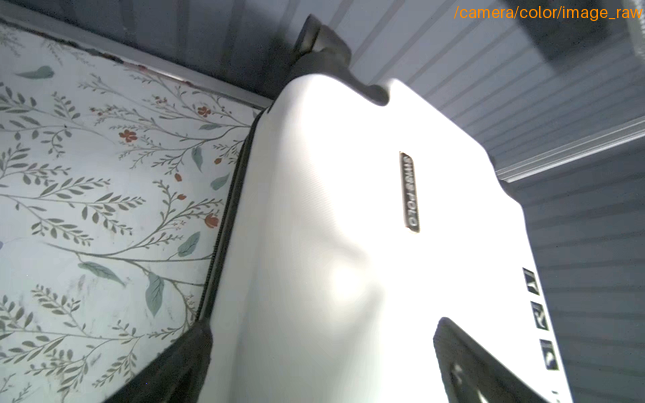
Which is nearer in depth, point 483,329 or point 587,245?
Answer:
Point 483,329.
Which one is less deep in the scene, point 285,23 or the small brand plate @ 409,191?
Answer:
The small brand plate @ 409,191.
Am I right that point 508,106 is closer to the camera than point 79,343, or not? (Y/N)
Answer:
N.
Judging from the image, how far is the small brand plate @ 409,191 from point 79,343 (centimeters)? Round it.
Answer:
Around 30 centimetres.
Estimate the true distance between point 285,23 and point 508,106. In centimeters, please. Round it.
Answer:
Around 47 centimetres.
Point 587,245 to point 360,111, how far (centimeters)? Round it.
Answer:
Around 83 centimetres.
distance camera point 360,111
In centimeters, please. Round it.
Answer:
Around 15 centimetres.
